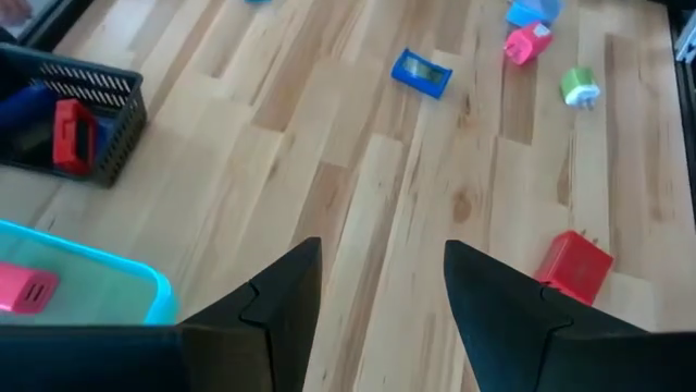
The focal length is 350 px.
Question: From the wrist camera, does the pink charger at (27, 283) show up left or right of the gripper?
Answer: Left

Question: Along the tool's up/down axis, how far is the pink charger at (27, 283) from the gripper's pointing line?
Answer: Down 3.9 inches

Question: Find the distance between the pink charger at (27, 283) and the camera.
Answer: 10.6 inches

